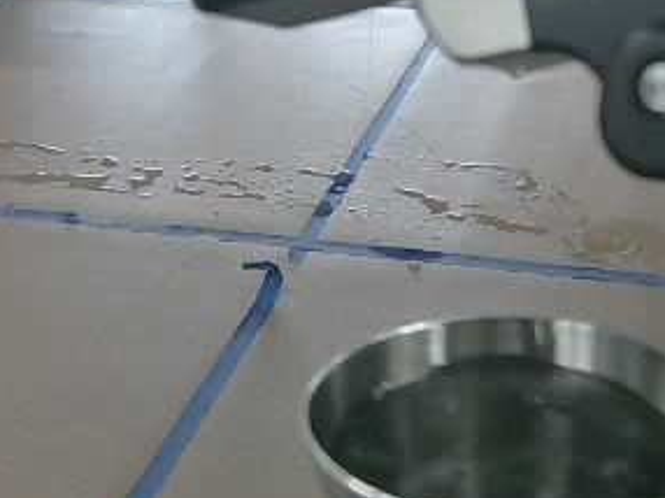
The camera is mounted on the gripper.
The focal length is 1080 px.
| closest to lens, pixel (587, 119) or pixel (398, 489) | pixel (398, 489) |
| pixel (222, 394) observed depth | 18.4 in |
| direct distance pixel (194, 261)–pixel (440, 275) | 5.0 in |
